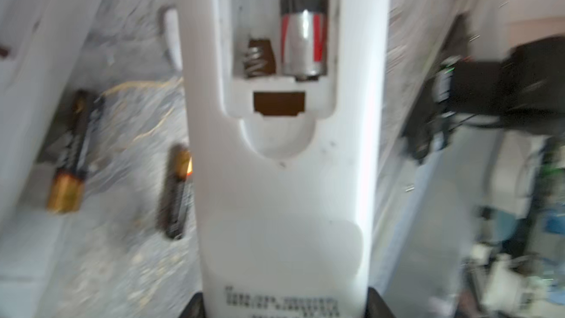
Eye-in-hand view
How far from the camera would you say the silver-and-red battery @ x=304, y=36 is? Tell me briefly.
Measured from the camera, the silver-and-red battery @ x=304, y=36 is 0.066 m away.
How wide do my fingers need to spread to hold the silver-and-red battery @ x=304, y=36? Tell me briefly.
A grasp on the silver-and-red battery @ x=304, y=36 requires a jaw opening of about 0.010 m.
